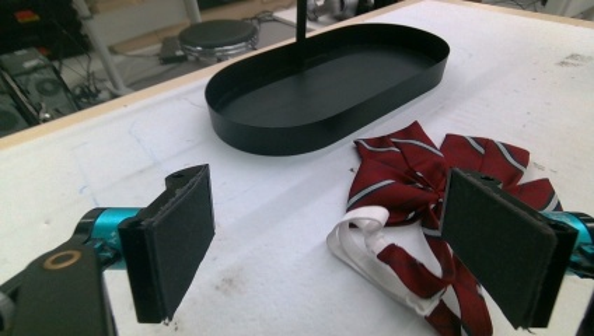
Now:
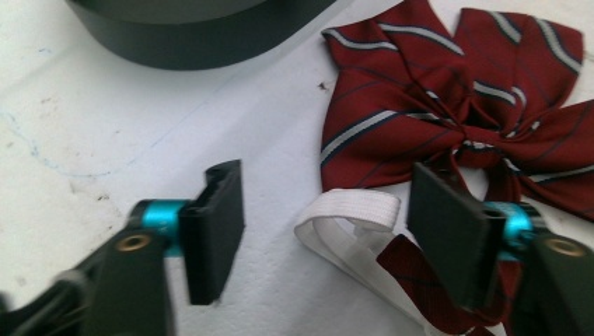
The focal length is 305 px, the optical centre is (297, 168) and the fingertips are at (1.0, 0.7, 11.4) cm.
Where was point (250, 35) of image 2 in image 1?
[310, 138]
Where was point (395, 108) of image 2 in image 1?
[395, 179]
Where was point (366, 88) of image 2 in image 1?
[378, 169]
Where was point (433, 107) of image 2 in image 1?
[420, 180]
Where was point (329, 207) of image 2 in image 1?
[348, 216]
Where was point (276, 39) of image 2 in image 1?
[326, 142]
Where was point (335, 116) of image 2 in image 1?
[358, 182]
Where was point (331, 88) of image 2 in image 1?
[356, 170]
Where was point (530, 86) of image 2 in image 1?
[490, 176]
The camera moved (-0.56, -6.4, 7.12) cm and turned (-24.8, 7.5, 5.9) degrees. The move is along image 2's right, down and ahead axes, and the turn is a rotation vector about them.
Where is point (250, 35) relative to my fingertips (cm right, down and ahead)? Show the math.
Match in image 1: (310, 138)
Lens distortion: small
Corrected for the turn = (310, 138) rotated by (24.8, -7.5, -5.9) degrees = (257, -11)
Parallax in y = -11 - 35 = -46 px
Pixels from centre = -11 - 168 = -179 px
Depth = (focal length * move down - pixels from centre * move ahead) / parallax = (305 * (-6.4) - (-179) * 7.12) / (-46) = (-1952 - (-1274.48)) / (-46) = -677.52 / (-46) = 14.7 cm
Right of the camera = (x - centre x) * depth / focal length = (250 - 297) * 14.7 / 305 = -2.3 cm
Down from the camera = (y - centre y) * depth / focal length = (35 - 168) * 14.7 / 305 = -6.4 cm
From the fingertips = (right, down, depth) - fingertips = (-2.3, -6.4, 14.7) - (1.0, 0.7, 11.4) = (-3.3, -7.1, 3.3) cm
If I closed now, would that point be between the fingertips? no
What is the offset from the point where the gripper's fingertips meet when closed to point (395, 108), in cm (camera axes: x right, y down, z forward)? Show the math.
Match in image 1: (395, 179)
Lens distortion: small
Corrected for the turn = (395, 179) rotated by (24.8, -7.5, -5.9) degrees = (352, 33)
Parallax in y = 33 - 108 = -75 px
Pixels from centre = 33 - 168 = -135 px
Depth = (focal length * move down - pixels from centre * move ahead) / parallax = (305 * (-6.4) - (-135) * 7.12) / (-75) = (-1952 - (-961.2)) / (-75) = -990.8 / (-75) = 13.2 cm
Right of the camera = (x - centre x) * depth / focal length = (395 - 297) * 13.2 / 305 = 4.2 cm
Down from the camera = (y - centre y) * depth / focal length = (108 - 168) * 13.2 / 305 = -2.6 cm
From the fingertips = (right, down, depth) - fingertips = (4.2, -2.6, 13.2) - (1.0, 0.7, 11.4) = (3.2, -3.3, 1.8) cm
If I closed now, would that point be between the fingertips? no
